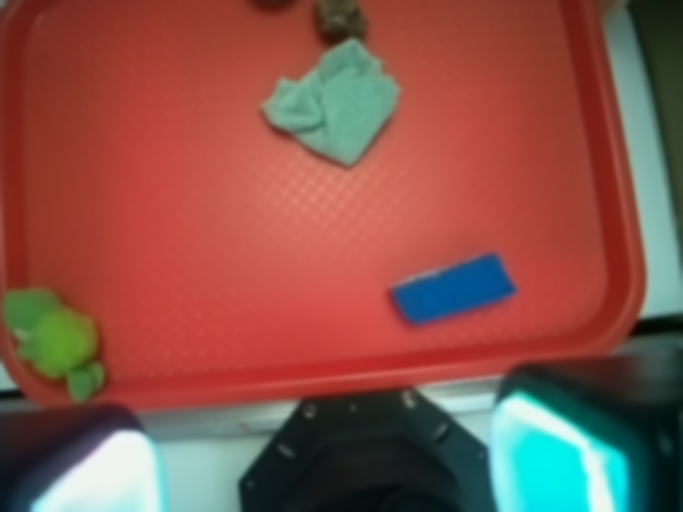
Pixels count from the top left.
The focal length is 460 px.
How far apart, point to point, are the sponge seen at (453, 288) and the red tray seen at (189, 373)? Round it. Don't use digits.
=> Seventeen centimetres
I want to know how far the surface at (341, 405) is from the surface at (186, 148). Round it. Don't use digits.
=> Nineteen centimetres
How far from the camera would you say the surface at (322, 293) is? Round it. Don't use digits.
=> Twenty-eight centimetres
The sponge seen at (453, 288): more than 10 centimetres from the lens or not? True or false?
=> True
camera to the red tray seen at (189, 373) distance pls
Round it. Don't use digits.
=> Twenty-seven centimetres
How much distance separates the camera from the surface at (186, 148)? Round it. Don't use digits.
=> Twenty-nine centimetres
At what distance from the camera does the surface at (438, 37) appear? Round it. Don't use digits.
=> Thirty-one centimetres
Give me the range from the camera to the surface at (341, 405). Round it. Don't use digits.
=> Twenty-seven centimetres
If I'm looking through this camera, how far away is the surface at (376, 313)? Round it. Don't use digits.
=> Twenty-eight centimetres
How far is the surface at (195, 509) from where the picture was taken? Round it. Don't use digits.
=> Twenty-seven centimetres
